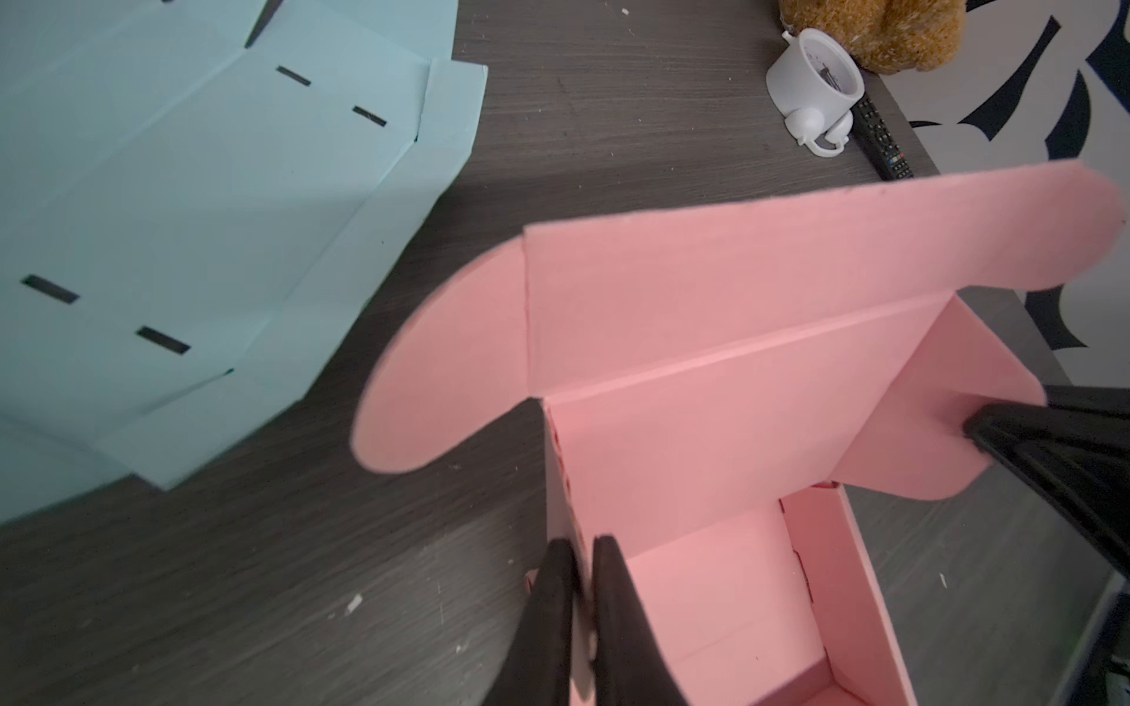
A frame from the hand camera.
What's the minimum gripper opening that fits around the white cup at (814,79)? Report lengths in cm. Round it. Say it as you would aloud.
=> nine centimetres
